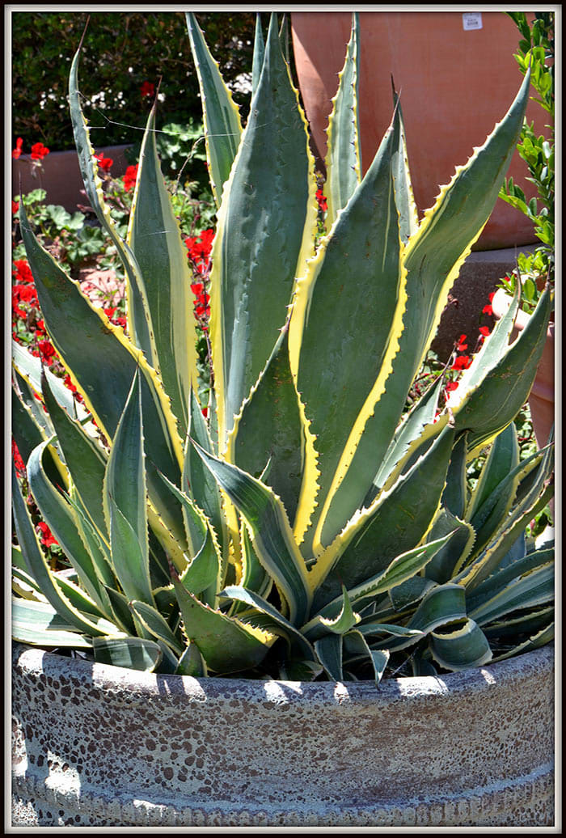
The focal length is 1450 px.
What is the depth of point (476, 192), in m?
2.099
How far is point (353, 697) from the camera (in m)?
2.004
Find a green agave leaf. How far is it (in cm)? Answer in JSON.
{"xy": [428, 288], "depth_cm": 218.2}
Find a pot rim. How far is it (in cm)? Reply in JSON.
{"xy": [289, 687], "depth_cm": 201.1}
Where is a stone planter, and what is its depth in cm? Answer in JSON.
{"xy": [280, 750], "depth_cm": 201.6}
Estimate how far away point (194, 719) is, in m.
2.020
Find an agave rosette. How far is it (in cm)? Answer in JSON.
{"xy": [284, 416], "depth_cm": 202.3}
